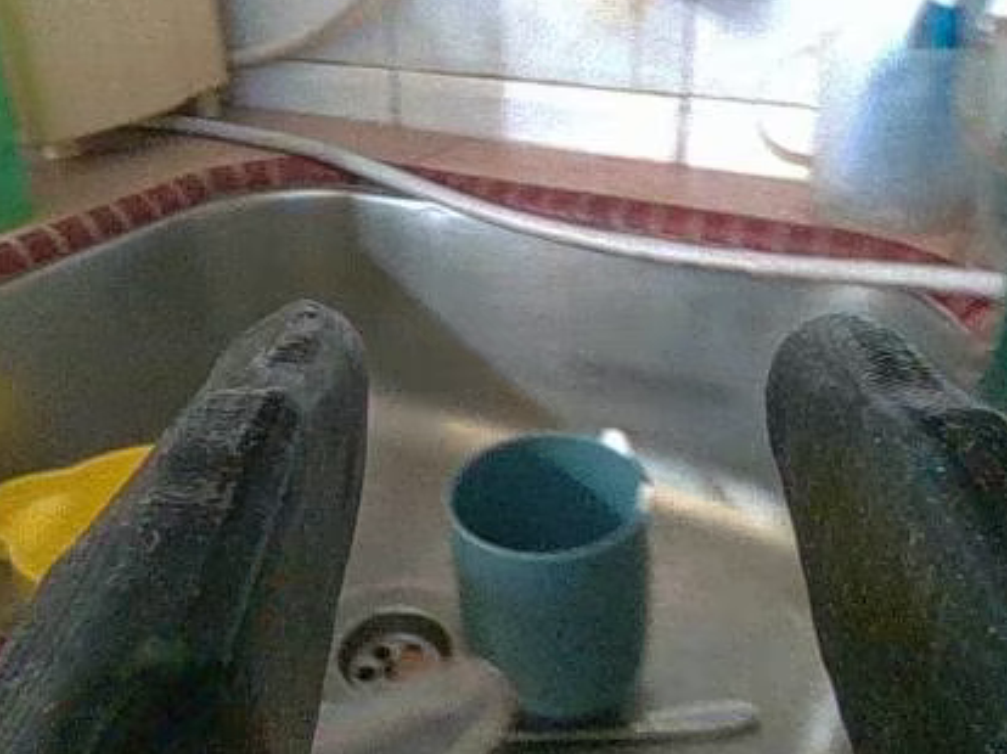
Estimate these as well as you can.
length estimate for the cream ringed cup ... cream ringed cup not visible
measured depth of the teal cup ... 34.3 centimeters
